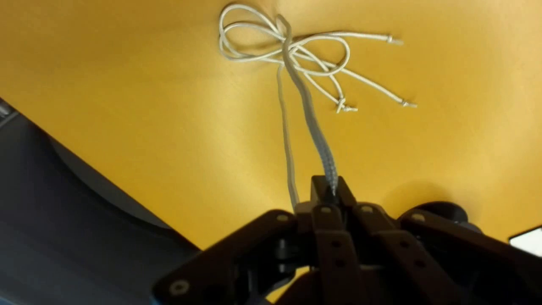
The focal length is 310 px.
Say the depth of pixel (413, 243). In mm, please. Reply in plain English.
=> The depth is 97 mm.
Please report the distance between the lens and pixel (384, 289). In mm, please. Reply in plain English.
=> The camera is 87 mm from pixel (384, 289).
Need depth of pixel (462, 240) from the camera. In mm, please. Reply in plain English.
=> Pixel (462, 240) sits about 106 mm away.
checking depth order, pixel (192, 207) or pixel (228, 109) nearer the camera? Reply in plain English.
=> Pixel (228, 109), it seems.
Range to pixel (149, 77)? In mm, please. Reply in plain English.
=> The camera is 528 mm from pixel (149, 77).
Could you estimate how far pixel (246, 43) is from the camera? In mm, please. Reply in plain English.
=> It's 505 mm away.
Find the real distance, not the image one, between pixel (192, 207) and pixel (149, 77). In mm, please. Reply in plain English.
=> roughly 307 mm
